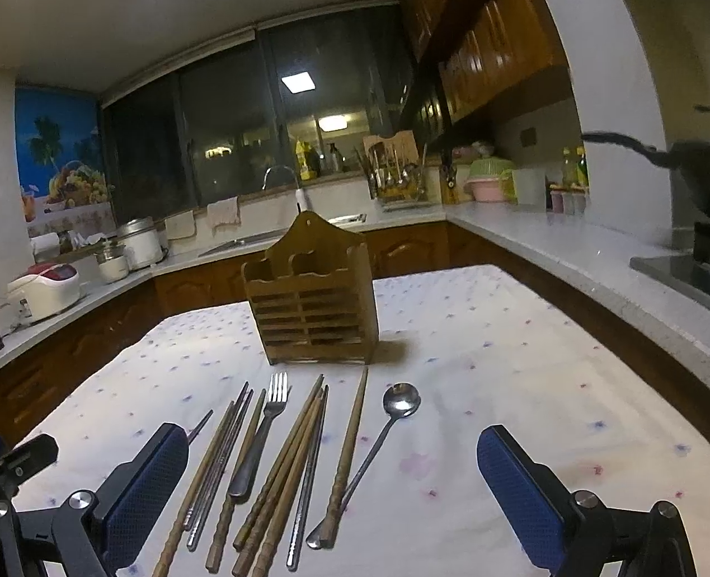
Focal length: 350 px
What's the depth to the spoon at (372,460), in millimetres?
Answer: 243 millimetres
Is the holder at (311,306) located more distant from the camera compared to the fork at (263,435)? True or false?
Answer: true
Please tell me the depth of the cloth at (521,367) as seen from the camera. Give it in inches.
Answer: 12.7 inches
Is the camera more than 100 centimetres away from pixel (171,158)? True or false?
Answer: true
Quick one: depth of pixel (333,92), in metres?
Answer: 1.894 metres
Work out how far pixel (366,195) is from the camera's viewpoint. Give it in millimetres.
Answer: 1860 millimetres
